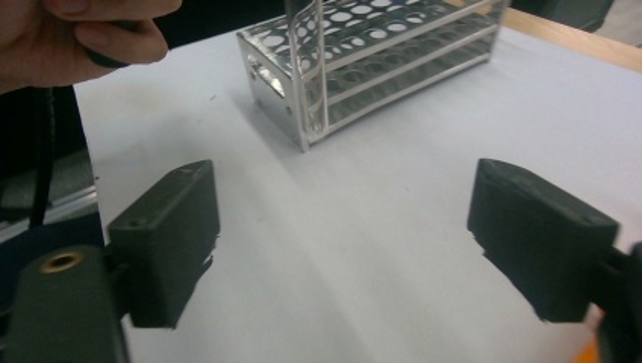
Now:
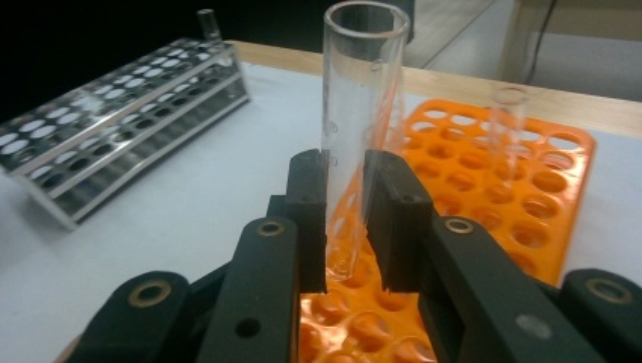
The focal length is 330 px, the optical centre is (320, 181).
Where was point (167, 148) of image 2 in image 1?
[402, 93]
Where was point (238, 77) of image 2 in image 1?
[492, 31]
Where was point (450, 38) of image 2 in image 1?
out of view
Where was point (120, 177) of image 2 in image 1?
[358, 111]
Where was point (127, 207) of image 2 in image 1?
[359, 145]
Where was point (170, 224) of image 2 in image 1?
[411, 179]
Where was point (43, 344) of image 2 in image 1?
[293, 262]
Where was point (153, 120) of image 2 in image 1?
[405, 57]
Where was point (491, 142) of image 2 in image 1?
out of view
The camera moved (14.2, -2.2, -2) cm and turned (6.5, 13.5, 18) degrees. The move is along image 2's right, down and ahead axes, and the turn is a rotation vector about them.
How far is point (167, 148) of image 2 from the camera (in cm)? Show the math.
Same point in image 1: (402, 93)
Lens distortion: small
With the camera's turn undone = (402, 93) rotated by (-6.5, -13.5, -18) degrees = (299, 125)
Disparity in x = 299 - 167 = 132 px
Pixels from centre = 299 - 320 = -21 px
Depth = (focal length * move right - pixels from centre * move ahead) / disparity = (330 * 14.2 - (-21) * (-2)) / 132 = (4686 - 42) / 132 = 4644 / 132 = 35.2 cm
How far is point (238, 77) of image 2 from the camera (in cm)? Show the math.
Same point in image 1: (492, 31)
Lens distortion: small
With the camera's turn undone = (492, 31) rotated by (-6.5, -13.5, -18) degrees = (357, 54)
Disparity in x = 357 - 238 = 119 px
Pixels from centre = 357 - 320 = 37 px
Depth = (focal length * move right - pixels from centre * move ahead) / disparity = (330 * 14.2 - 37 * (-2)) / 119 = (4686 - (-74)) / 119 = 4760 / 119 = 40.0 cm
